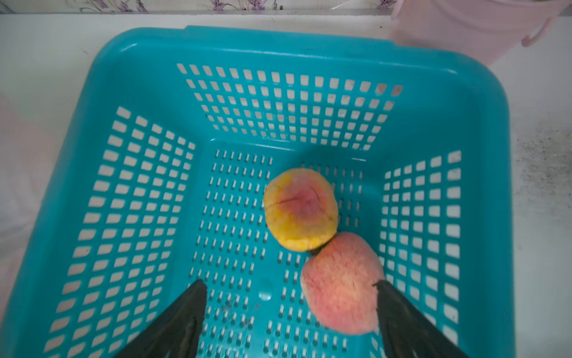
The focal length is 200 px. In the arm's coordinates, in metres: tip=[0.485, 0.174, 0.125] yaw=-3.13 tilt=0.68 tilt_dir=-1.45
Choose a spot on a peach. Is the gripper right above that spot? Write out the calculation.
Peach: at (340, 275)
Going straight down, the gripper lands at: (298, 256)
Offset right in the image ≈ 0.033 m
Offset up in the image ≈ -0.003 m
Image right, in the arm's axes = (cos(yaw), sin(yaw)) = (cos(-3.13), sin(-3.13)) = (-1.000, -0.012)
Image up, in the arm's axes = (-sin(yaw), cos(yaw)) = (0.012, -1.000)
Move = offset right × image right + offset up × image up = 0.033 × (-1.000, -0.012) + (-0.003) × (0.012, -1.000) = (-0.033, 0.003) m
Target = tip + move = (0.485, 0.174) + (-0.033, 0.003) = (0.452, 0.177) m
Distance to move = √((-0.033)² + 0.003²) = 0.033 m
Lined up (within 0.02 m)? 0.033 ≥ 0.02, so no
